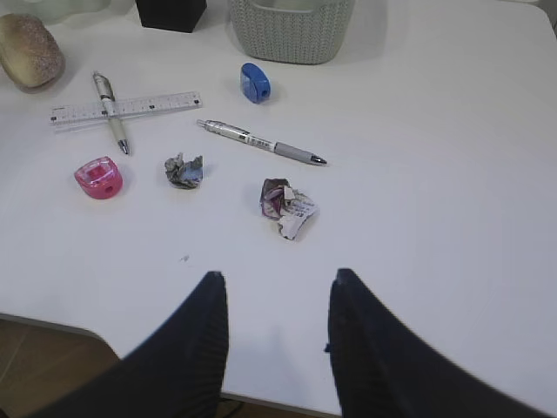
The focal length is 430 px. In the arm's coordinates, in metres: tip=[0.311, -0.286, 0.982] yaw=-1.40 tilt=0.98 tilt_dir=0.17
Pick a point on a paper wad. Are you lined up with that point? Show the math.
Paper wad: at (286, 205)
Where the gripper would land, going straight down: (271, 388)
Gap right in the image ~ 0.014 m
Gap up in the image ~ 0.153 m
Image right, in the arm's axes = (cos(yaw), sin(yaw)) = (cos(-1.40), sin(-1.40)) = (0.170, -0.985)
Image up, in the arm's axes = (-sin(yaw), cos(yaw)) = (0.985, 0.170)
Move = gap right * image right + gap up * image up = 0.014 * (0.170, -0.985) + 0.153 * (0.985, 0.170) = (0.153, 0.012) m
New position = tip + move = (0.311, -0.286) + (0.153, 0.012) = (0.464, -0.274) m
Length of the move = sqrt(0.153**2 + 0.012**2) = 0.153 m
Lined up (within 0.02 m)? 0.153 >= 0.02, so no
